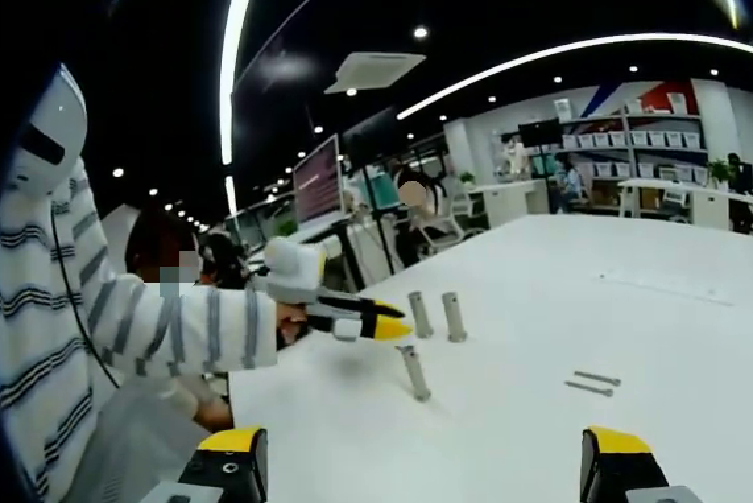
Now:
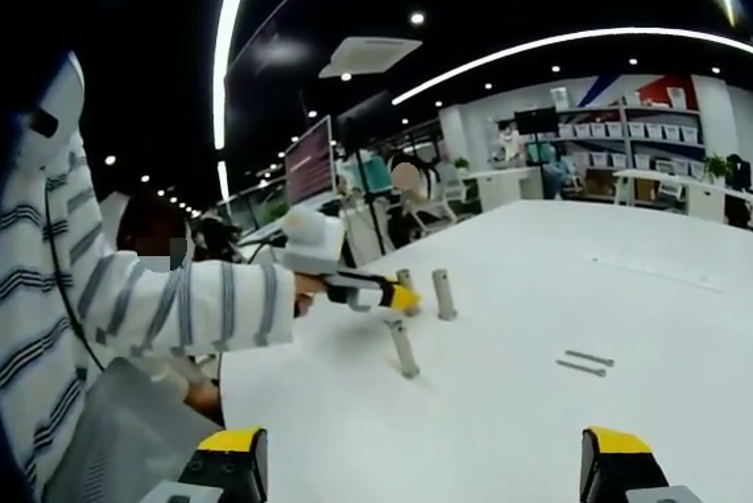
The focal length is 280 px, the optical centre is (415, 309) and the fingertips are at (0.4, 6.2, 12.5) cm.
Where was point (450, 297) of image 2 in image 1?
[460, 320]
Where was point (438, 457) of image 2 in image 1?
[447, 478]
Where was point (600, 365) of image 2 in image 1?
[607, 384]
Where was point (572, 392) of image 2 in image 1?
[579, 412]
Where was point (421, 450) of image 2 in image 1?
[431, 472]
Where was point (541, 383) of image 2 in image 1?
[549, 404]
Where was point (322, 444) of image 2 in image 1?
[332, 465]
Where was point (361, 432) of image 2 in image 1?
[372, 454]
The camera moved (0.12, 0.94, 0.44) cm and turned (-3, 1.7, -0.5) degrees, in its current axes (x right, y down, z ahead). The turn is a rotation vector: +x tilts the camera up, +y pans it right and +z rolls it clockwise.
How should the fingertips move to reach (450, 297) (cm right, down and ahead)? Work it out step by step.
Match in image 1: (460, 320)
Lens distortion: small
Without the rotation = (460, 320) rotated by (3, -1.7, 0.5) degrees = (451, 306)
Shift in y = 306 − 297 = 9 px, too small to triangulate
Estimated depth ≈ 35.7 cm
Right of the camera = (x − centre x) × depth / focal length = (450 − 415) × 35.7 / 280 = 4.5 cm
Down from the camera = (y − centre y) × depth / focal length = (297 − 309) × 35.7 / 280 = -1.5 cm
Offset = (right, down, depth) − fingertips = (4.5, -1.5, 35.7) − (0.4, 6.2, 12.5) = (4.1, -7.7, 23.2) cm
Between the fingers? no
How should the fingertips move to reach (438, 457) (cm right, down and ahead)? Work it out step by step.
Match in image 1: (447, 478)
Lens distortion: too large to triangulate
Estimated depth ≈ 19.2 cm
Right of the camera ≈ 1.7 cm
Down from the camera ≈ 11.2 cm
Offset = (right, down, depth) − fingertips = (1.7, 11.2, 19.2) − (0.4, 6.2, 12.5) = (1.3, 5.0, 6.7) cm
Between the fingers? no
